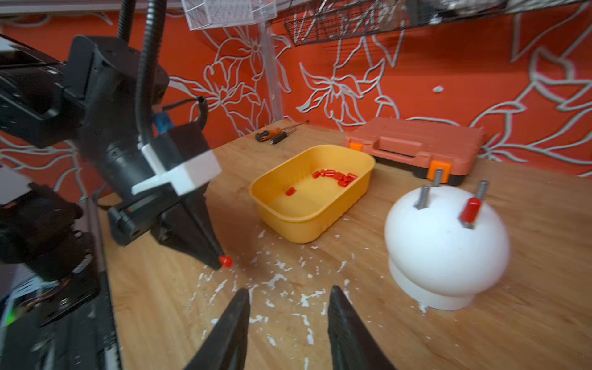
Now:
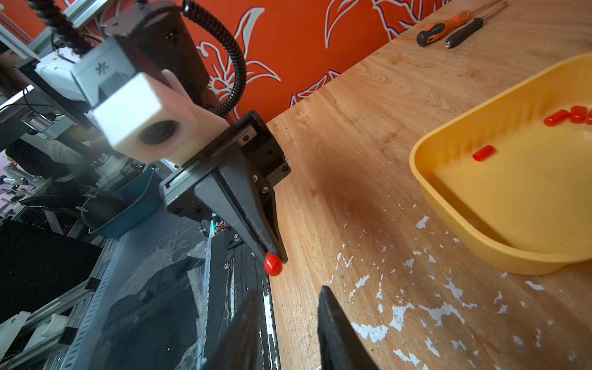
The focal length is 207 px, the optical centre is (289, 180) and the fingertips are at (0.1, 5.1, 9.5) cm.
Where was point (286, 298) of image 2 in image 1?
[140, 334]
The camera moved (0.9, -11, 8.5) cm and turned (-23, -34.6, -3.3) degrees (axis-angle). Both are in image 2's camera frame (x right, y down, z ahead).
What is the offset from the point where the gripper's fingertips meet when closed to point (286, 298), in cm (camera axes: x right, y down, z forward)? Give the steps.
Match in image 1: (140, 334)
Lens distortion: small
Corrected for the turn = (140, 334) rotated by (23, 34.6, 3.3) degrees = (291, 211)
Parallax in y = 211 - 298 = -87 px
Pixels from centre = 211 - 180 = 31 px
Depth = (focal length * move down - pixels from centre * move ahead) / parallax = (207 * (-11) - 31 * 8.5) / (-87) = (-2277 - 263.5) / (-87) = -2540.5 / (-87) = 29.2 cm
Right of the camera ~ -0.4 cm
Down from the camera ~ 15.5 cm
From the fingertips = (right, down, depth) - fingertips = (-0.4, 15.5, 29.2) - (0.1, 5.1, 9.5) = (-0.5, 10.4, 19.7) cm
Between the fingers? no
